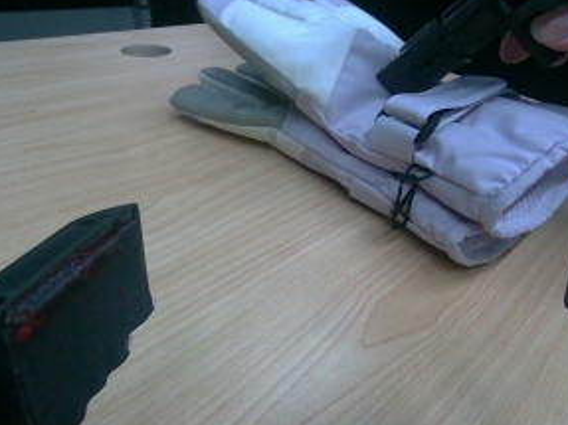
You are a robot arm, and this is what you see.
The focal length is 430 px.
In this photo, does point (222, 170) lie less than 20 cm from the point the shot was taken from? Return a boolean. False
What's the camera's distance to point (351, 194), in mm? Roughly 238 mm.
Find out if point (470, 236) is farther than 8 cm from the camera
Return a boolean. True
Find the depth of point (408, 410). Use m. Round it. Roughly 0.14 m.
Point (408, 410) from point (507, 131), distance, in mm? Roughly 129 mm.
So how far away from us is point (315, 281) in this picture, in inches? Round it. Roughly 7 in.
